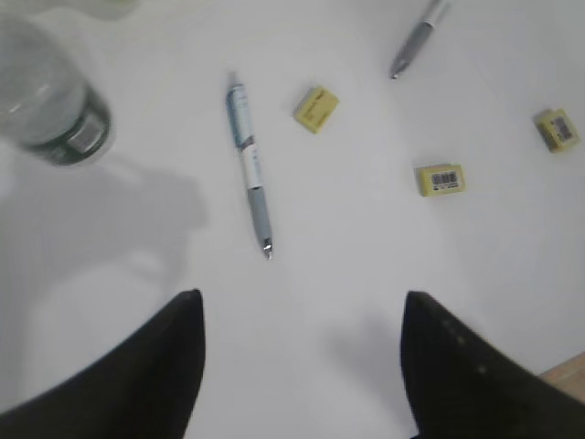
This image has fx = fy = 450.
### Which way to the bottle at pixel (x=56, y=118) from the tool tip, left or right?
left

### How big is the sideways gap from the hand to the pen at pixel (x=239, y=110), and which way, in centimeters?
left by 4.4

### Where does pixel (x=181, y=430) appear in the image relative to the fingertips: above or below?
below

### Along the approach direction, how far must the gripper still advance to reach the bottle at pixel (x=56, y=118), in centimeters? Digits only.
14.4

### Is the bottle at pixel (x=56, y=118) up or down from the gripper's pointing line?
up

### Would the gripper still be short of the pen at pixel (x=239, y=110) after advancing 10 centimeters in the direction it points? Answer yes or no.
yes

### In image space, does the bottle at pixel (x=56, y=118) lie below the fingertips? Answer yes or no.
no

